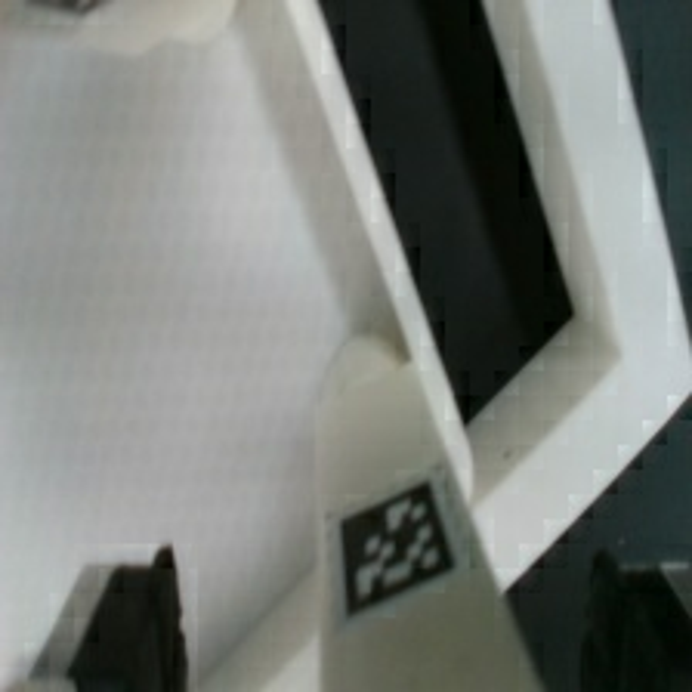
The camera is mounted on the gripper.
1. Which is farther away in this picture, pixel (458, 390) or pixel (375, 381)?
Pixel (458, 390) is further away.
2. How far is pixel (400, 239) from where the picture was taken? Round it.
Roughly 7 in from the viewpoint.
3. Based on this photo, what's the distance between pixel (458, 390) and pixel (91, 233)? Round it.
They're about 5 in apart.
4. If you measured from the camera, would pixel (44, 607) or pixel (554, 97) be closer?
Going with pixel (554, 97).
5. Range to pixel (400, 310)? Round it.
6 in or so.
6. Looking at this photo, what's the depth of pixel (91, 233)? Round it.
About 6 in from the camera.
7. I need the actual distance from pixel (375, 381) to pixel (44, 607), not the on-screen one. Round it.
It's about 5 in.
